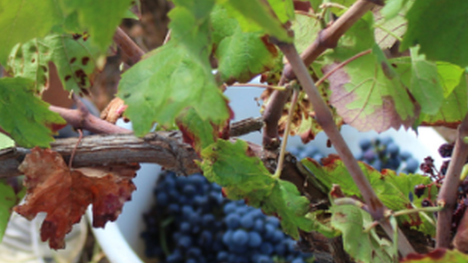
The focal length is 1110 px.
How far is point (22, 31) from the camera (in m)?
0.66
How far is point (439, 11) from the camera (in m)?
0.63
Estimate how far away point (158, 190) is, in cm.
143.0
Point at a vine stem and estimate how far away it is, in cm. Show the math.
Pixel: (341, 145)
Endpoints: (278, 41), (404, 256)
Apparent size = √((404 − 278)² + (256 − 41)²) = 249 px
True size ≈ 14.8 cm
Distance from the camera = focal length × true size / apparent size = 1110 × 14.8 / 249 = 66.0 cm
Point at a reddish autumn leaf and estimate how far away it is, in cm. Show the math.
Pixel: (72, 193)
Endpoints: (26, 195), (131, 193)
Apparent size = √((131 − 26)² + (195 − 193)²) = 105 px
True size ≈ 7.4 cm
Distance from the camera = focal length × true size / apparent size = 1110 × 7.4 / 105 = 78.2 cm
